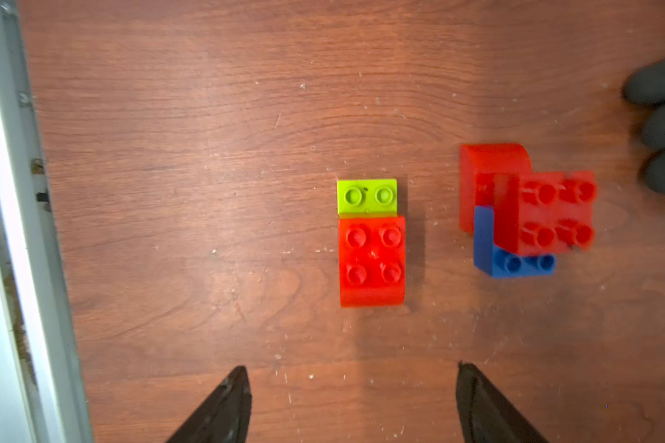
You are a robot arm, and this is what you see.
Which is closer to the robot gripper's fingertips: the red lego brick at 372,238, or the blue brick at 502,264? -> the red lego brick
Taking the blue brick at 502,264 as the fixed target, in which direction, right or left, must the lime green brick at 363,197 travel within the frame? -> right
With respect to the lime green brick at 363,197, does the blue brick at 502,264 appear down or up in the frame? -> down
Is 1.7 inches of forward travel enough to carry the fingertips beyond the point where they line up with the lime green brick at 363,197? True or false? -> false
